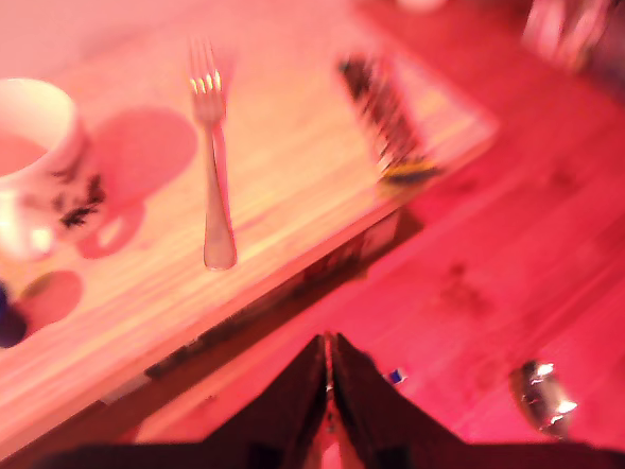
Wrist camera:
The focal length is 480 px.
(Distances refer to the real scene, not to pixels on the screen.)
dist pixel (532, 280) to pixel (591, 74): 13.1 inches
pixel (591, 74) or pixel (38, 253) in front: pixel (38, 253)
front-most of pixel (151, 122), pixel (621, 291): pixel (151, 122)
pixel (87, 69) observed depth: 17.1 inches
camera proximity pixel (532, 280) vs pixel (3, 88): pixel (3, 88)
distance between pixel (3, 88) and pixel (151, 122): 4.4 inches
